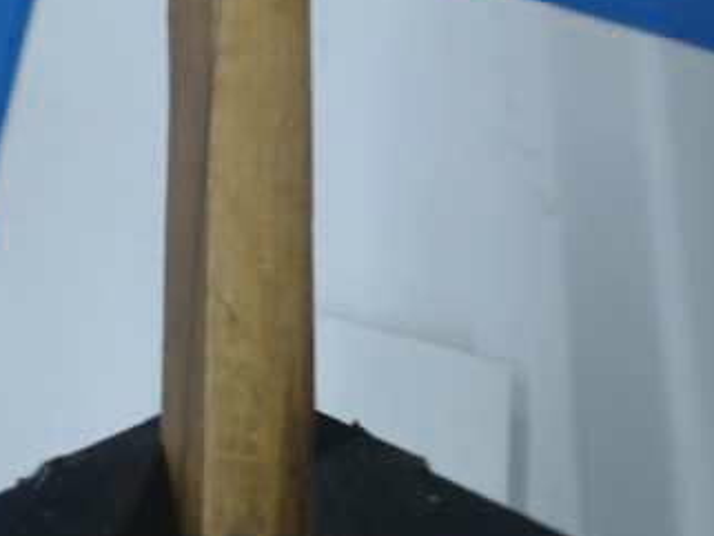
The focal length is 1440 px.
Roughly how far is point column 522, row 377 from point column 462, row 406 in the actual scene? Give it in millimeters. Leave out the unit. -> 30
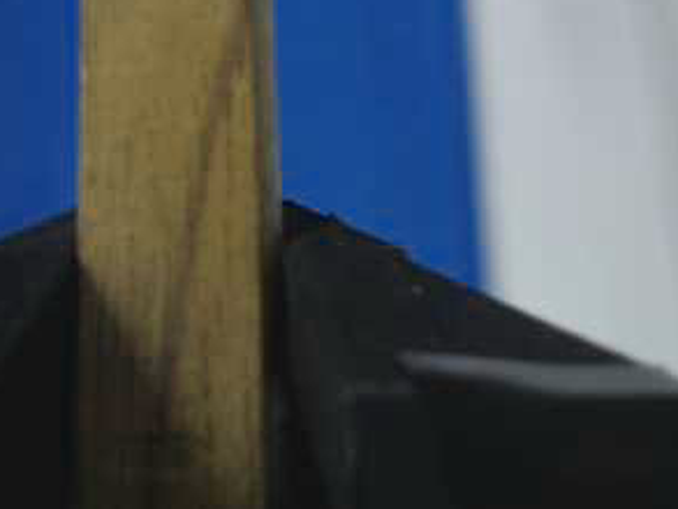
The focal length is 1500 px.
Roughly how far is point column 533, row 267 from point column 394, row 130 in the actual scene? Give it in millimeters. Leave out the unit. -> 40
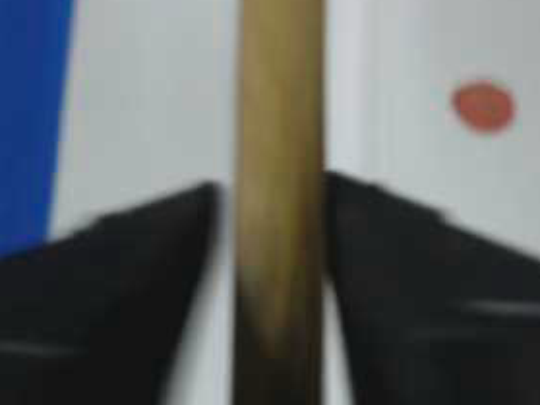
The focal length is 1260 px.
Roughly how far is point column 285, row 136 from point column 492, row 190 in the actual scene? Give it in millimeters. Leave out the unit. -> 210
